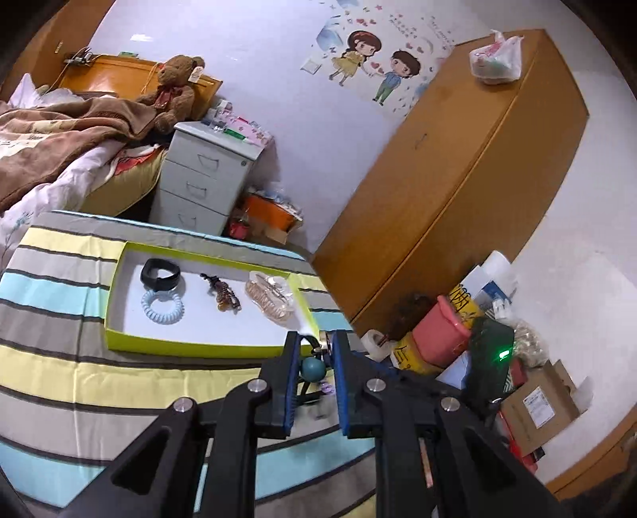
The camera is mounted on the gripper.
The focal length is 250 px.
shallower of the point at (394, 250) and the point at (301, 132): The point at (394, 250)
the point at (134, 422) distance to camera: 14 centimetres
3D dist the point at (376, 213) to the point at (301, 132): 68 centimetres
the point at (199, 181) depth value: 92 centimetres
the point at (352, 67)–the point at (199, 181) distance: 111 centimetres
